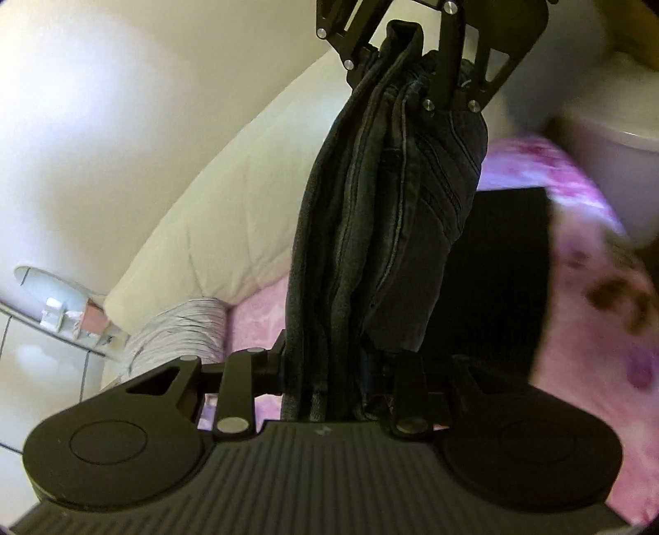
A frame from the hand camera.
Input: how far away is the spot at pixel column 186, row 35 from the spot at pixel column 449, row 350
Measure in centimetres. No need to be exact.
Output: Estimated: 74 centimetres.
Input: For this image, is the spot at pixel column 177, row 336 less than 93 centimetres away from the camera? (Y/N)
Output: Y.
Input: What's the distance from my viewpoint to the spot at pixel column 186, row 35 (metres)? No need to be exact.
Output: The camera is 0.44 metres from the spot at pixel column 186, row 35.
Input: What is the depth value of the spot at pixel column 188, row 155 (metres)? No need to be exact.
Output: Looks like 0.66 metres.
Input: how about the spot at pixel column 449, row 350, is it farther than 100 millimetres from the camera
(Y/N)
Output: Y.
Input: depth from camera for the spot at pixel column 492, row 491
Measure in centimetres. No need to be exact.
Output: Looks like 4 centimetres.
